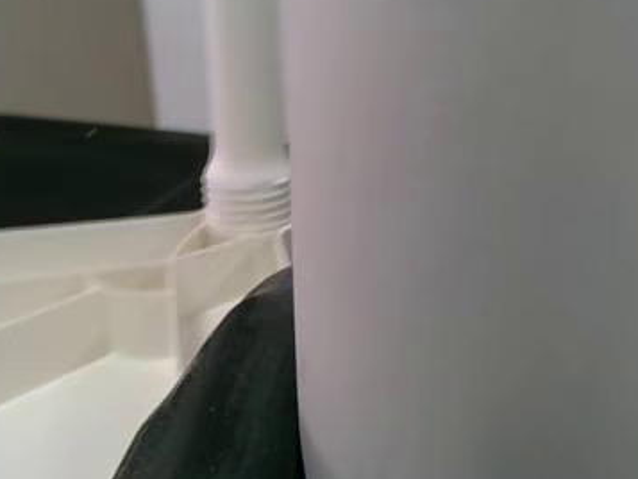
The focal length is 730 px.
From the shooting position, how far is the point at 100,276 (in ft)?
1.13

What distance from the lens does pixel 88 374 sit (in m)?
0.29

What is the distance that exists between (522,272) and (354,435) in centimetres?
1.9

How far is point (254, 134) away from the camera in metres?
0.35

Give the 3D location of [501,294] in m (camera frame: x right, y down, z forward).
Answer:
(0.013, 0.004, 0.051)

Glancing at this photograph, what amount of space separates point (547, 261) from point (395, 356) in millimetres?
14

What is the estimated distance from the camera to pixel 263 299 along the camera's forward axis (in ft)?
0.24

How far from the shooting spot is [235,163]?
1.159ft

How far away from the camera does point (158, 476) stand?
0.192 feet

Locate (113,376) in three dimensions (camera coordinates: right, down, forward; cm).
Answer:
(-7.7, 5.1, 28.4)

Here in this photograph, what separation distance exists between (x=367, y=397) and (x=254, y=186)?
296 mm

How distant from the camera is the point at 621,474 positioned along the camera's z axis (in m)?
0.05

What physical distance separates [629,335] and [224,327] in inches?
1.48

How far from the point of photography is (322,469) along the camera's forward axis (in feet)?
0.20

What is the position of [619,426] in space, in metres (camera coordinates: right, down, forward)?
(0.023, 0.014, 0.053)

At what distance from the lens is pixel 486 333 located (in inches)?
2.05
